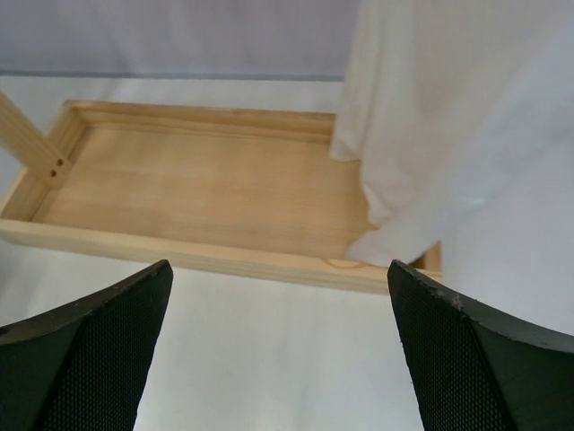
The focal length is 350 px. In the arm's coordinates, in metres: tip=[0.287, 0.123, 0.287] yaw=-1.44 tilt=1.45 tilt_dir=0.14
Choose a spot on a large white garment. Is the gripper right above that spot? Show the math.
Large white garment: pixel (457, 118)
Where the gripper would land: (305, 373)
Gap right in the picture ≈ 0.114 m
Gap up in the picture ≈ 0.114 m
Picture right, in the arm's axes = (cos(yaw), sin(yaw)) = (cos(-1.44), sin(-1.44)) = (0.130, -0.991)
Picture up, in the arm's axes = (-sin(yaw), cos(yaw)) = (0.991, 0.130)
Move = gap right * picture right + gap up * picture up = 0.114 * (0.130, -0.991) + 0.114 * (0.991, 0.130) = (0.128, -0.098) m
Target = tip + move = (0.287, 0.123) + (0.128, -0.098) = (0.415, 0.025) m
Length of the move = sqrt(0.128^2 + (-0.098)^2) = 0.161 m
Lined up (within 0.02 m)? 0.161 >= 0.02, so no
